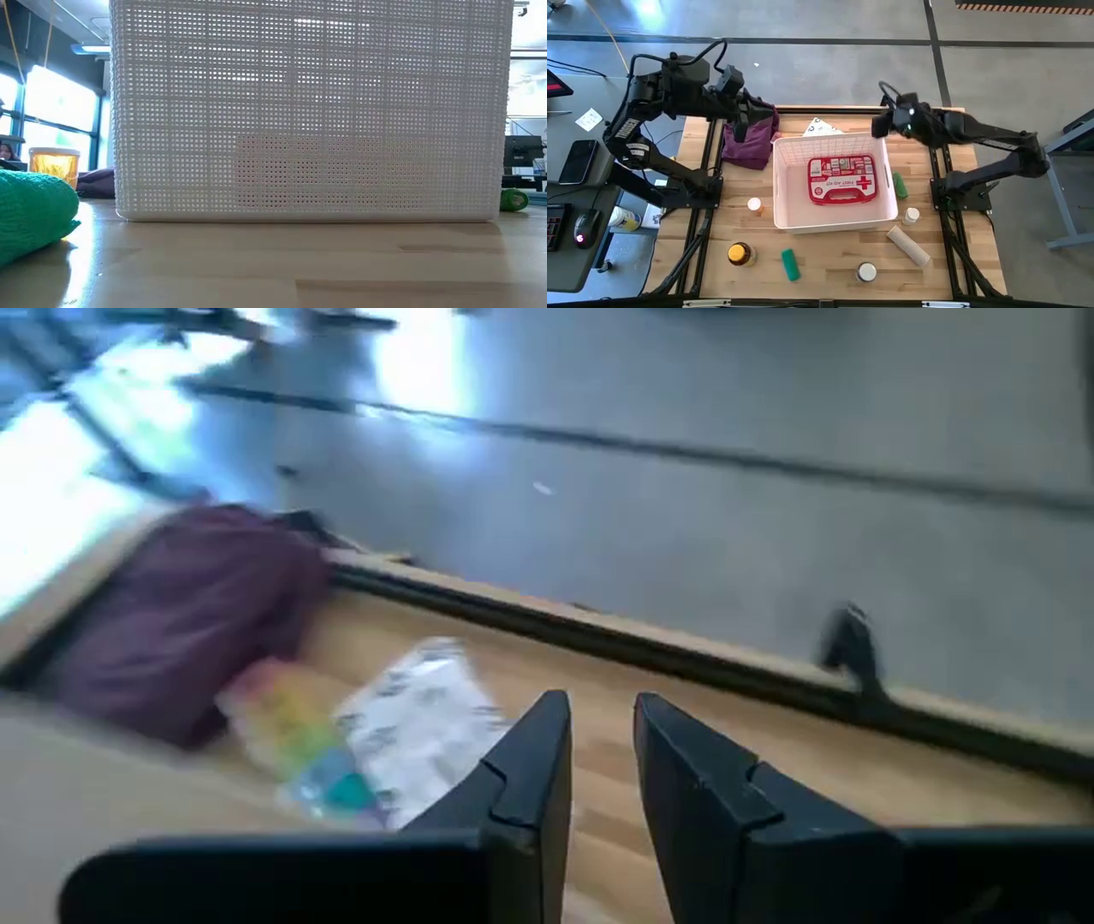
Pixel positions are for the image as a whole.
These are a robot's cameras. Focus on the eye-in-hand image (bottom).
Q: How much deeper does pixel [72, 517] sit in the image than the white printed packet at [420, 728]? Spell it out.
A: Seventy-one inches
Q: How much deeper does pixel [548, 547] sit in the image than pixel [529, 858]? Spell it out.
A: Sixty-six inches
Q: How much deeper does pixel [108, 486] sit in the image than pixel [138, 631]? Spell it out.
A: Seventy-three inches
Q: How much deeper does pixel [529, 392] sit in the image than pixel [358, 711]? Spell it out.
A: Seventy-four inches
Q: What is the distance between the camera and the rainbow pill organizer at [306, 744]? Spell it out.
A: Seventeen inches
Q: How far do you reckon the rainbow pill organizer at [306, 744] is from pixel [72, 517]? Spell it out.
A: One hundred inches
